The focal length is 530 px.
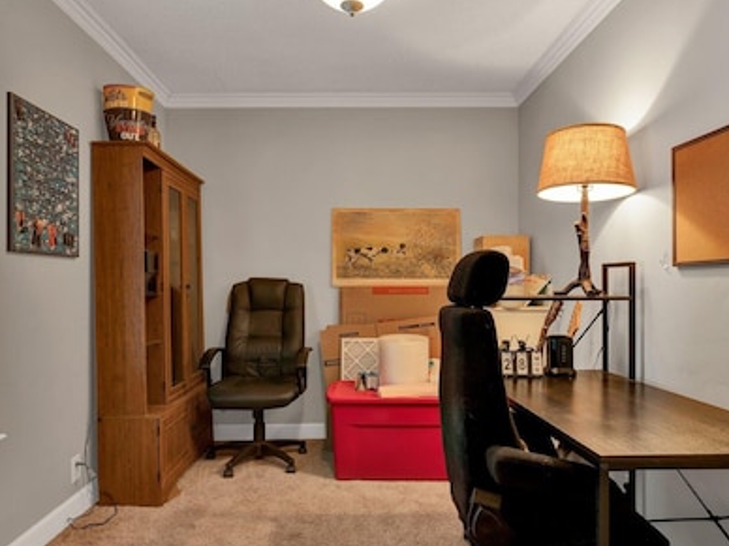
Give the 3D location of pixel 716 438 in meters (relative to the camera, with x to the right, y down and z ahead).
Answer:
(0.96, 0.45, 1.46)

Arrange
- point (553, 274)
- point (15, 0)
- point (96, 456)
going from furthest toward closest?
point (553, 274) → point (96, 456) → point (15, 0)

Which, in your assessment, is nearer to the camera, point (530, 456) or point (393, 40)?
point (530, 456)

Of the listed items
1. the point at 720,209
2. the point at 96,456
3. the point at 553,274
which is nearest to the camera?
the point at 720,209

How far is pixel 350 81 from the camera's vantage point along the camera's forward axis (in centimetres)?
382

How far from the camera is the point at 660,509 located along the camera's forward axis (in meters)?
2.24

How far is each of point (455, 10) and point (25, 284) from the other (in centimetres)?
248

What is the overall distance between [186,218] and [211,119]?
912mm

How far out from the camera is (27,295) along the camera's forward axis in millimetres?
2354

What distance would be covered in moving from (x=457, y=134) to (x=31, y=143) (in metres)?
2.88

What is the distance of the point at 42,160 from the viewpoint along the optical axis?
8.11 feet

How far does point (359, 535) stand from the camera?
2.54 m

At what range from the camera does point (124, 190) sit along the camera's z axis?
2959 millimetres

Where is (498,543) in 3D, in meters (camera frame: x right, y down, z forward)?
(0.35, 0.71, 1.40)

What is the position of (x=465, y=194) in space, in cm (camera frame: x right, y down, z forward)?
(78, -61, 416)

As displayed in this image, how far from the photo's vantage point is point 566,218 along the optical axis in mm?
3234

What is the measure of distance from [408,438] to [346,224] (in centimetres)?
168

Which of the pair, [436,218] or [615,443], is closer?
[615,443]

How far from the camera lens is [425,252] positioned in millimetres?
4118

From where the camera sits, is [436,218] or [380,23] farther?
[436,218]

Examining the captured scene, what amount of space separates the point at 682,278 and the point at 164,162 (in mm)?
2789

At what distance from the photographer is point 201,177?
4.11m

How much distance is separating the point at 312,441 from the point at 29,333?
224cm
